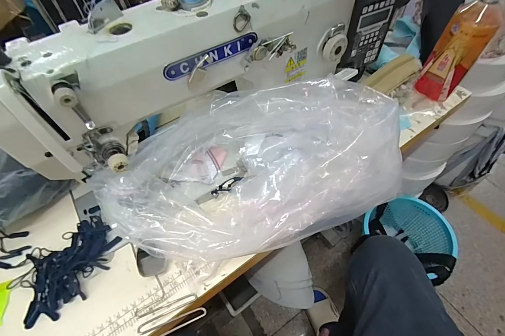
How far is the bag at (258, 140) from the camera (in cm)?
33.1
